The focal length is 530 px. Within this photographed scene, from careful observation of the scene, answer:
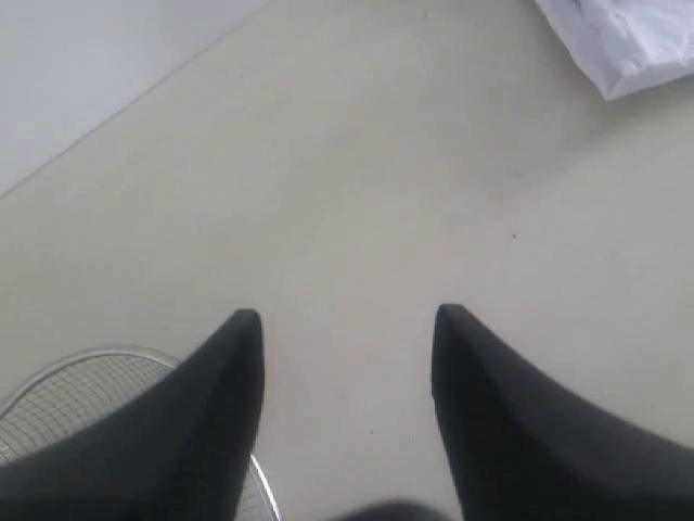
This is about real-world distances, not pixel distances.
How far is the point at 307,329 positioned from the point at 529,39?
0.993 ft

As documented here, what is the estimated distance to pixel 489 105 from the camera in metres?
0.435

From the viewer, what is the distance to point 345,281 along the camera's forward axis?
39.9 cm

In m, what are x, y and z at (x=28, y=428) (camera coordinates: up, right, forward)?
(-0.127, -0.210, 0.358)

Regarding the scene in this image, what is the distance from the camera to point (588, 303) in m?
0.365

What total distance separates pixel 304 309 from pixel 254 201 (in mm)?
103

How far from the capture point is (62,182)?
0.475 m

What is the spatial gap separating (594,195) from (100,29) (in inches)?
15.66

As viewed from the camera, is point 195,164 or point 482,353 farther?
point 195,164

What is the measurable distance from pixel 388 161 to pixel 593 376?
8.39 inches

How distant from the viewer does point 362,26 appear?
48.6 centimetres

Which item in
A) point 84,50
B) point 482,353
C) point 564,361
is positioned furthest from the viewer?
point 84,50

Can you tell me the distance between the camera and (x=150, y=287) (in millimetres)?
423

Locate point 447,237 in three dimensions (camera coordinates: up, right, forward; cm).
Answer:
(-0.1, 7.7, 39.9)

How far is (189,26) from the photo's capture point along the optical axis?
1.545 ft

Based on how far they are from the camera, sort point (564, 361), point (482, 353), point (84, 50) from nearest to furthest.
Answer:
point (482, 353), point (564, 361), point (84, 50)

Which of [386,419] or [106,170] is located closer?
[386,419]

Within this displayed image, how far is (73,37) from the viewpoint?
1.358 feet

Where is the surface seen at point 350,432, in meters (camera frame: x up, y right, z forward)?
(-0.131, 0.004, 0.359)

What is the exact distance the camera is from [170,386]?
8.2 cm

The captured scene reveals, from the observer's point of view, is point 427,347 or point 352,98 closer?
point 427,347

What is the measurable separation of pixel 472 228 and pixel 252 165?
18.9 centimetres

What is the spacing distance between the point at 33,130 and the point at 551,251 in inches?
16.86
